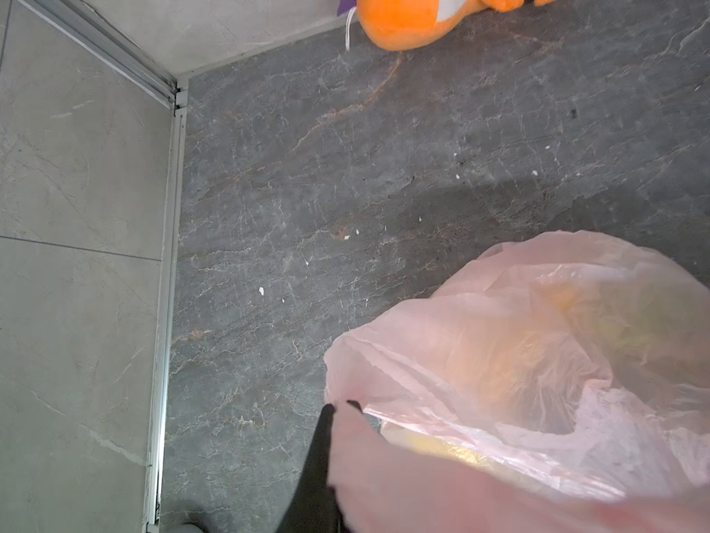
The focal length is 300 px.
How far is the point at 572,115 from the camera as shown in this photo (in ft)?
0.98

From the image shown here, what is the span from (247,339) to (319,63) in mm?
356

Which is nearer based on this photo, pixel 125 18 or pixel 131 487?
pixel 125 18

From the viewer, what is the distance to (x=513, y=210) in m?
0.31

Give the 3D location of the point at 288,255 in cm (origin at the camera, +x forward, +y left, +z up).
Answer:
(37.5, 8.5, 1.4)

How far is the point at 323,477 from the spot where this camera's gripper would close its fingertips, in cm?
3.1

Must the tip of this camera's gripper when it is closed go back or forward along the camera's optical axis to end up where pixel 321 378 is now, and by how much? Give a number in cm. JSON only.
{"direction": "forward", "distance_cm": 25.1}

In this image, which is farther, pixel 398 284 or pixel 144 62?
pixel 144 62

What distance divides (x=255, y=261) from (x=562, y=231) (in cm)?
34.3

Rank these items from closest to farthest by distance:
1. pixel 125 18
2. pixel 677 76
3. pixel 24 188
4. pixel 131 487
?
pixel 677 76
pixel 24 188
pixel 125 18
pixel 131 487

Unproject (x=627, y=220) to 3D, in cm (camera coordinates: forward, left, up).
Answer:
(27.8, -24.4, 3.9)

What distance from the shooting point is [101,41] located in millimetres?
402

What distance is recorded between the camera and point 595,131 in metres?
0.29

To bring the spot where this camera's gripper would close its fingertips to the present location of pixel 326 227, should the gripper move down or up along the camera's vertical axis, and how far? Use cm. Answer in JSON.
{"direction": "up", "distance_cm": 9.3}

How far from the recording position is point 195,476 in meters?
0.38

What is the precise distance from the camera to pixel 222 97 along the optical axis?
1.445 ft

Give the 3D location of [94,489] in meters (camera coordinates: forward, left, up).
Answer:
(0.394, 0.352, -0.280)

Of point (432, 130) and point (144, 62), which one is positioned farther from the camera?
point (144, 62)

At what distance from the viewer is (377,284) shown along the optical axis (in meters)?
0.34

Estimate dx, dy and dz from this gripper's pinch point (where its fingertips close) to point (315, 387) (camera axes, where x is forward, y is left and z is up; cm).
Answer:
(25.2, 4.3, -8.4)

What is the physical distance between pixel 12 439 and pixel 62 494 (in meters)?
0.10

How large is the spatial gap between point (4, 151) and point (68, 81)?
0.13 metres

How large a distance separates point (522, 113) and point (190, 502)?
58.3 centimetres

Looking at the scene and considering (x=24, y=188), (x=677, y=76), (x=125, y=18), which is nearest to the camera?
(x=677, y=76)

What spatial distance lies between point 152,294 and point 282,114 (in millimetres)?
342

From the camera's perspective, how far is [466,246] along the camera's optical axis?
0.32m

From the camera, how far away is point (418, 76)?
349mm
